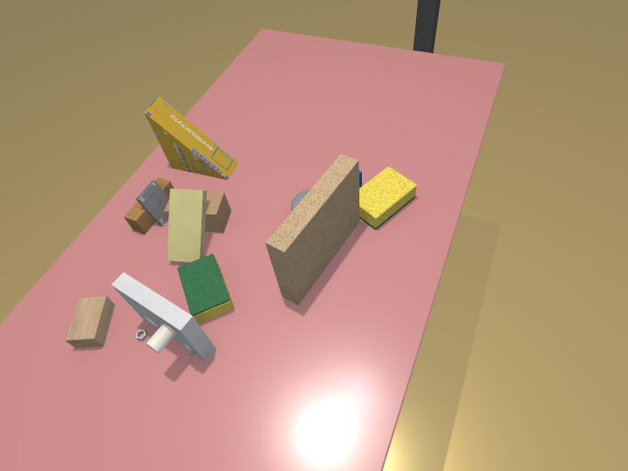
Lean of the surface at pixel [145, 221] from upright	0°
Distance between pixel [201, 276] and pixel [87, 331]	0.199 metres
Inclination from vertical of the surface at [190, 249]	51°
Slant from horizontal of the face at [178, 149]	90°
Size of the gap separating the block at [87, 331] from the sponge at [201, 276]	0.125 metres
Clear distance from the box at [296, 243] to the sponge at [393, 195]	0.006 metres
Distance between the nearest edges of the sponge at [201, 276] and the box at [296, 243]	0.083 metres
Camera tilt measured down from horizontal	53°
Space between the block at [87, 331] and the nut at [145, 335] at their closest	0.054 metres
